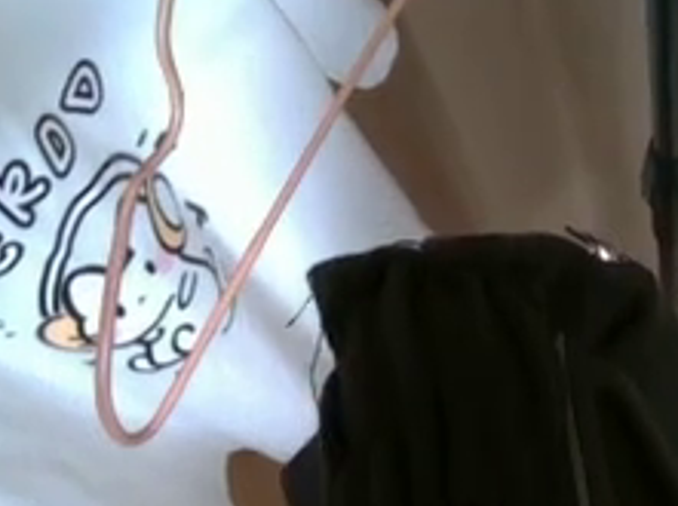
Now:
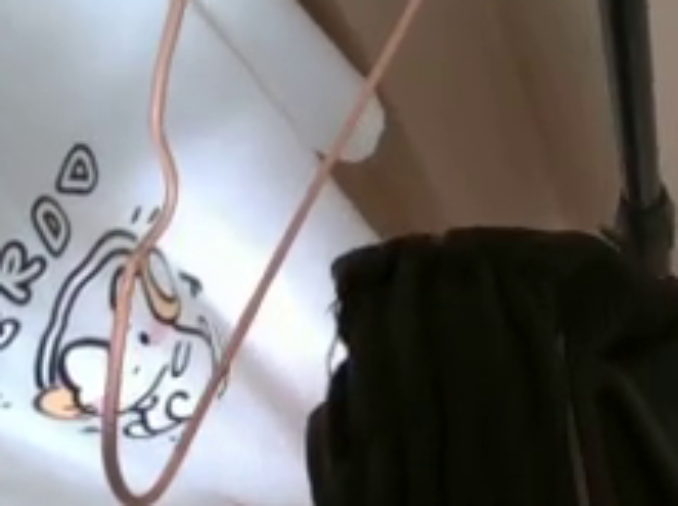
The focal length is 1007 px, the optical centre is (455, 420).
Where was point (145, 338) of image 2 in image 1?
[151, 268]
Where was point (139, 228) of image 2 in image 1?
[144, 152]
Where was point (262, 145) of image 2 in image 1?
[274, 71]
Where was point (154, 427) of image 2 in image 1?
[160, 361]
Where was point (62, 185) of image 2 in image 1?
[66, 103]
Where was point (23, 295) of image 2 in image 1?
[26, 218]
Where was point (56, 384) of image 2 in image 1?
[61, 313]
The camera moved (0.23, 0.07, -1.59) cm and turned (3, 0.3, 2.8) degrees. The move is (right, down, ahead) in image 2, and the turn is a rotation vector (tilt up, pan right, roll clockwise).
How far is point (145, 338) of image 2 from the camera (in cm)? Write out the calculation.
In image 1: (151, 268)
Lens distortion: small
With the camera's turn undone = (151, 268) rotated by (-3, -0.3, -2.8) degrees = (141, 336)
Disparity in x = 141 - 145 = -4 px, too small to triangulate
Depth by eye ≈ 68.0 cm
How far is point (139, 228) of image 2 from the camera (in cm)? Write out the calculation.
In image 1: (144, 152)
Lens distortion: small
With the camera's turn undone = (144, 152) rotated by (-3, -0.3, -2.8) degrees = (131, 223)
Disparity in x = 131 - 139 = -8 px, too small to triangulate
Depth by eye ≈ 67.8 cm
